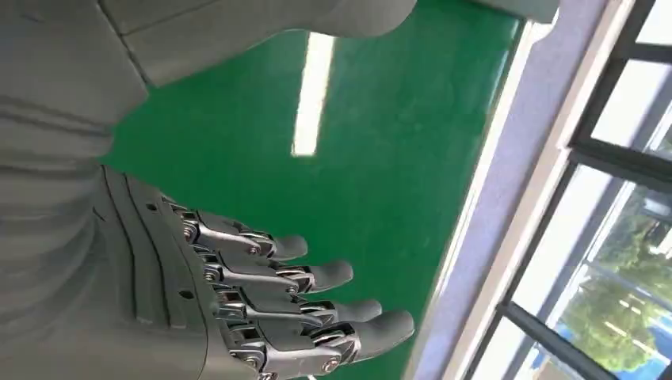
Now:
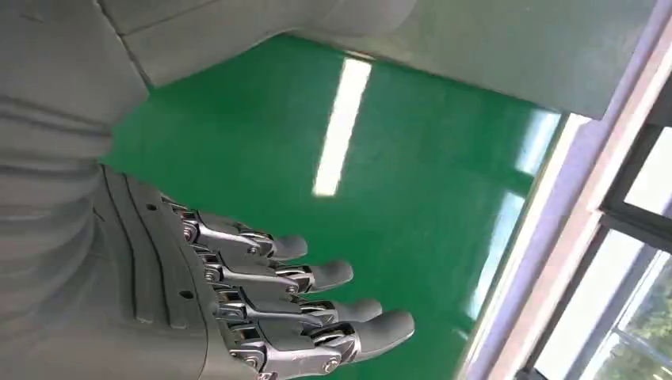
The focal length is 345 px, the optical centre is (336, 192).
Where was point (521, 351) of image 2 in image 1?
[499, 287]
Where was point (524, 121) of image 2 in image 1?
[478, 33]
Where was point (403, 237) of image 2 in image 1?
[368, 151]
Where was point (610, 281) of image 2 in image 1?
[579, 216]
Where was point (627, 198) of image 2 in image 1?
[593, 133]
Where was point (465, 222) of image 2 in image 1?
[428, 138]
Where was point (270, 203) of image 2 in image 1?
[231, 114]
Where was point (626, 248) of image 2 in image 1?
[593, 183]
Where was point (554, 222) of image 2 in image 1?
[526, 163]
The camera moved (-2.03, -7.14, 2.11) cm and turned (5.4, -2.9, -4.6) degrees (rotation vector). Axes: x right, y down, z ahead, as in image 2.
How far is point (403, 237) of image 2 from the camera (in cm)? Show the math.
Same point in image 1: (368, 151)
Lens distortion: small
With the camera's turn undone = (368, 151) rotated by (-5.4, 2.9, 4.6) degrees = (387, 187)
Parallax in y = 187 - 237 = -50 px
Pixels from centre = 187 - 192 = -5 px
Depth = (focal length * move down - pixels from centre * move ahead) / parallax = (345 * (-7.14) - (-5) * 2.11) / (-50) = (-2463.3 - (-10.55)) / (-50) = -2452.75 / (-50) = 49.1 cm
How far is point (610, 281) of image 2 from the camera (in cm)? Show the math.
Same point in image 1: (579, 216)
Lens distortion: small
With the camera's turn undone = (579, 216) rotated by (-5.4, 2.9, 4.6) degrees = (606, 272)
Parallax in y = 272 - 281 = -9 px, too small to triangulate
Estimated depth ~ 248.9 cm
